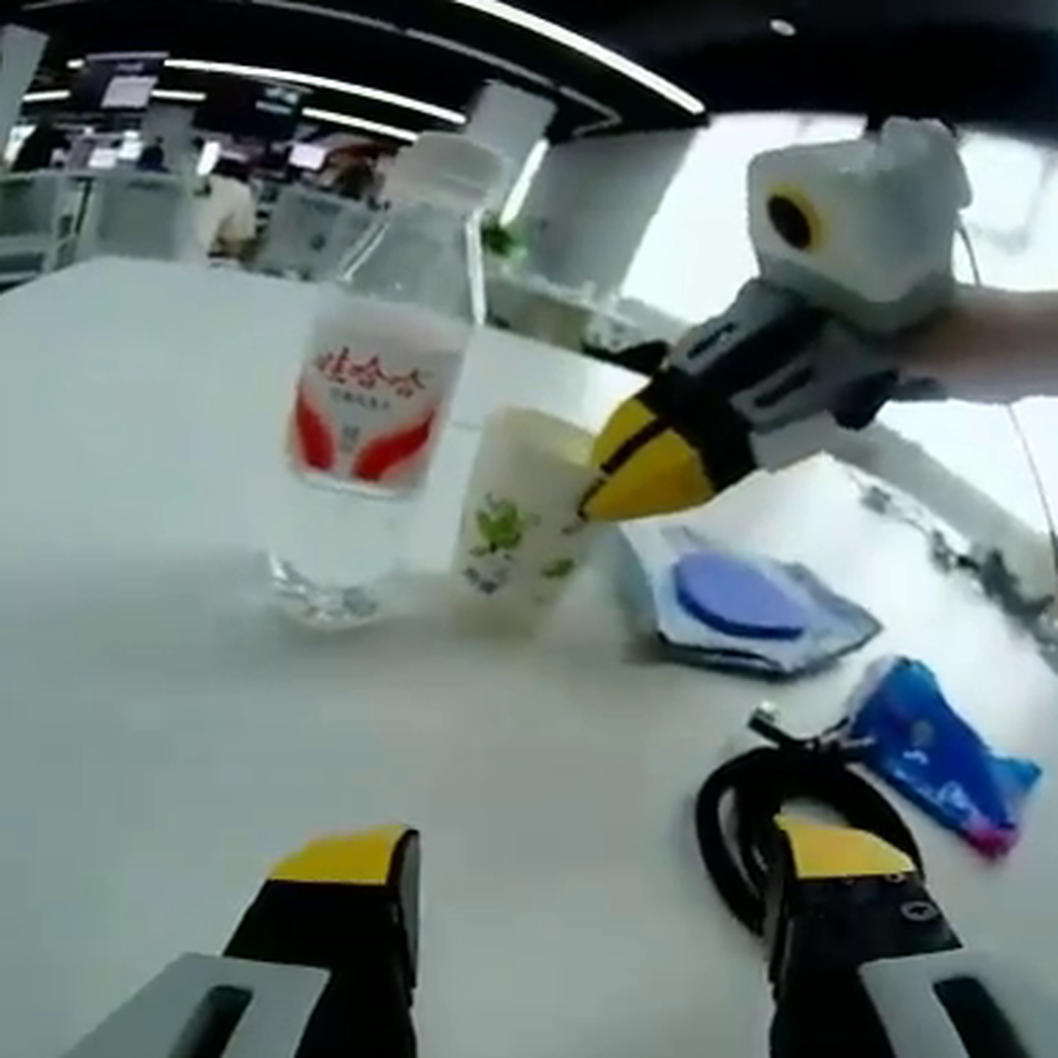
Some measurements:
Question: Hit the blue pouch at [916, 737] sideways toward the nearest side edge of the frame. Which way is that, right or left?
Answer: right

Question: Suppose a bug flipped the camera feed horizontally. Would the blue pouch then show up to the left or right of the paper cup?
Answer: left

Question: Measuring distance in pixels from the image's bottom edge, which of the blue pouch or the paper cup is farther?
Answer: the paper cup

